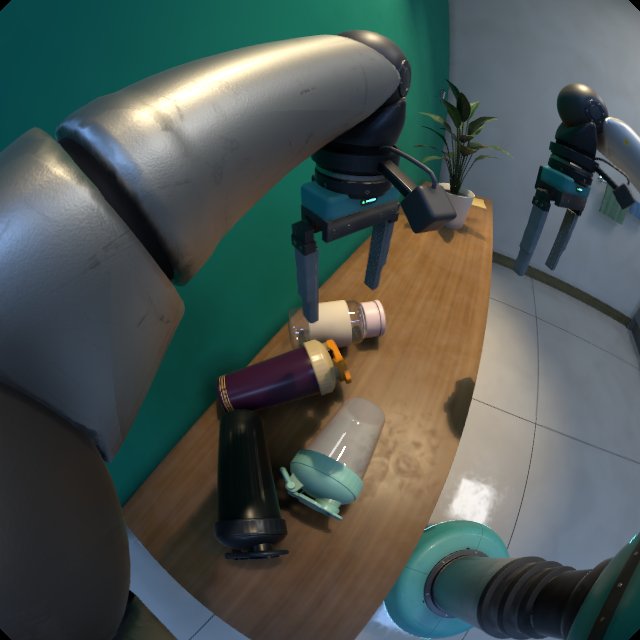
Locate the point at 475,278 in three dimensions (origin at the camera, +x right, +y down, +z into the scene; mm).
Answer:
(438, -117, 661)

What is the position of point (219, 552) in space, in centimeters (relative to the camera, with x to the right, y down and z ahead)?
(-14.2, 32.9, 25.8)

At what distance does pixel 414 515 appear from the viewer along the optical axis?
292 millimetres

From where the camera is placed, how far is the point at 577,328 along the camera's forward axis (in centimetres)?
136.3

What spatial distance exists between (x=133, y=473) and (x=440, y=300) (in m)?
0.720

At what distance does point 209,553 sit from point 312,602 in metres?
0.159

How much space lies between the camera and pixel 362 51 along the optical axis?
83mm

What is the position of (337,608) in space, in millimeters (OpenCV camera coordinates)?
(23, 376, 202)

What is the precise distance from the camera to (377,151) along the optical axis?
6.17 inches

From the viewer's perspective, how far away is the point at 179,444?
0.379 m

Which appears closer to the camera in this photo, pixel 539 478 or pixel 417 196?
pixel 417 196

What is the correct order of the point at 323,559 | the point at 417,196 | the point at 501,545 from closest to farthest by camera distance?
1. the point at 417,196
2. the point at 323,559
3. the point at 501,545

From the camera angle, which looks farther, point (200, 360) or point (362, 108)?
point (200, 360)

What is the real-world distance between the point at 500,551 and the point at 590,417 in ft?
3.982

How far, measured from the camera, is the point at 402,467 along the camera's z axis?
347 mm

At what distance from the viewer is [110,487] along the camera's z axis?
4.1 cm

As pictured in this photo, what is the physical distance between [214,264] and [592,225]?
247.3 centimetres

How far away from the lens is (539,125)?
104.4cm

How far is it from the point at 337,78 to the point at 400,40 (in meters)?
0.939

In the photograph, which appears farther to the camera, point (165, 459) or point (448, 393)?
point (448, 393)

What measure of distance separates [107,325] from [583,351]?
2.231 m

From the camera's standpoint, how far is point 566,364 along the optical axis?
117.3 cm

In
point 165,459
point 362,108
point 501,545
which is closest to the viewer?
point 362,108
